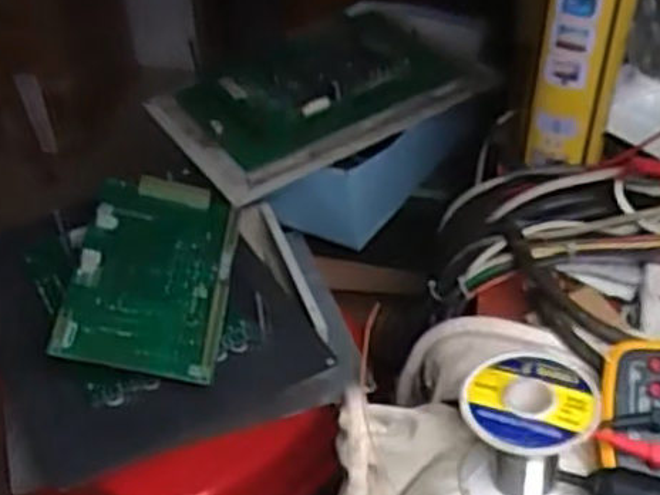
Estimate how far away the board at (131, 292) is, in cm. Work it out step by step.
Endpoints: (164, 178), (127, 371)
Physical size ≈ 15.7 cm
Apparent size = √((164 − 127)² + (371 − 178)²) = 197 px
Focal length ≈ 910 px
Distance from the camera = focal length × physical size / apparent size = 910 × 15.7 / 197 = 72.5 cm
